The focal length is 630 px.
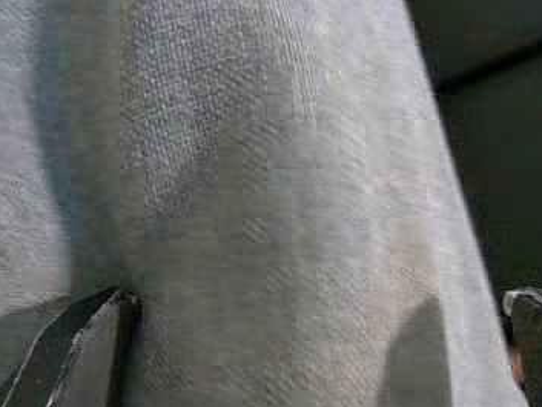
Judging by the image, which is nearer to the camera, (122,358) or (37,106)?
(122,358)

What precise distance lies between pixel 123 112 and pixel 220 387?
0.046 m

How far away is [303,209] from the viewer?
96mm

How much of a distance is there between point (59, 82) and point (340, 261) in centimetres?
5.9

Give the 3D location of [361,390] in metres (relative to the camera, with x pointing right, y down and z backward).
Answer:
(0.013, 0.028, -0.092)

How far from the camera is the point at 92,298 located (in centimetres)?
8.7

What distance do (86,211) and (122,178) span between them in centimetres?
1.0

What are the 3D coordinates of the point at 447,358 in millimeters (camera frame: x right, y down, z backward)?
(30, 26, -105)

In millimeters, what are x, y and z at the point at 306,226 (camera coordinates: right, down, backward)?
(5, 4, -96)

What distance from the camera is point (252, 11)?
10.3cm

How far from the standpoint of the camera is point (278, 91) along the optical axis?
0.326ft

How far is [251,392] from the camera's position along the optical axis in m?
0.089

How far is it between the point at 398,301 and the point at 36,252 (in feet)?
0.197

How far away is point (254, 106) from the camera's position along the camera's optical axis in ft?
0.324

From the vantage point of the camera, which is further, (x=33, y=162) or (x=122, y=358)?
(x=33, y=162)

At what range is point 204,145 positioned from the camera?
0.100 m

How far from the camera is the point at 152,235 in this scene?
10.1 centimetres

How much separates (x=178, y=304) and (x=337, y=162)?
0.033m

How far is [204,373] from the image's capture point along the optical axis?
91 millimetres

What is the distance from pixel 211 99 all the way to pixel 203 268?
0.026m
